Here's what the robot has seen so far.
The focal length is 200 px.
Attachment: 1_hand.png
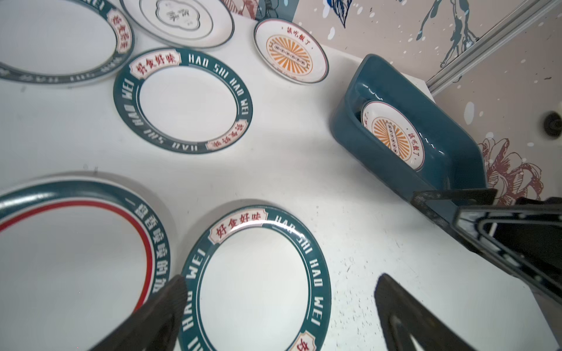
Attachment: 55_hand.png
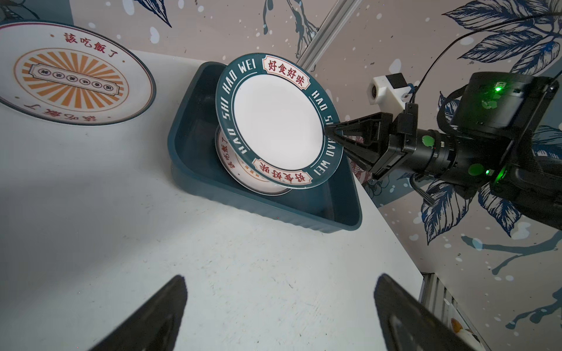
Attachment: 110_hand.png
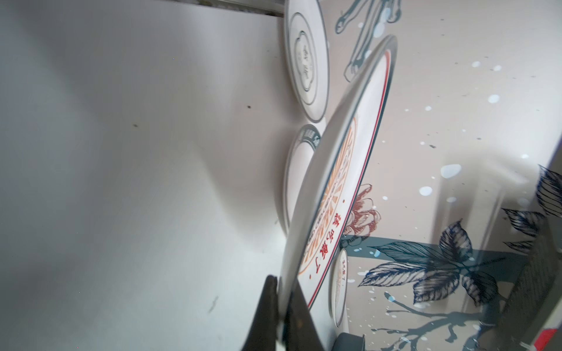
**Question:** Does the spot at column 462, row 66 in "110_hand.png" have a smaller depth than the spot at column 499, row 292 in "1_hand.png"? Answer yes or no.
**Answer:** Yes

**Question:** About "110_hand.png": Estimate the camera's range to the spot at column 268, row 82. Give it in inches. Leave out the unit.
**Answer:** 8.5

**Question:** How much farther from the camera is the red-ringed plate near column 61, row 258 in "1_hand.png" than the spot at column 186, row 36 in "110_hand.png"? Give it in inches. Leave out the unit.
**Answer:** 2.4

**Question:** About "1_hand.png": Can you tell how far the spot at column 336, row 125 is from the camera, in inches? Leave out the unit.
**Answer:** 14.6

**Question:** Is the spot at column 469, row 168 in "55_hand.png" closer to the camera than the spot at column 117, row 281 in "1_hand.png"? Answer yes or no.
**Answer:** No

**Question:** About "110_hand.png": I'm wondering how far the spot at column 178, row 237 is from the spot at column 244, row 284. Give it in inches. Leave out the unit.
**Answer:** 3.6

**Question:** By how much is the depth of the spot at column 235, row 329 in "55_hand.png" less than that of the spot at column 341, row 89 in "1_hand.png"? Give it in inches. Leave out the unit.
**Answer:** 9.0

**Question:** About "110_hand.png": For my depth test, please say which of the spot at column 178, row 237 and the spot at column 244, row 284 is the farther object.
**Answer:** spot at column 244, row 284

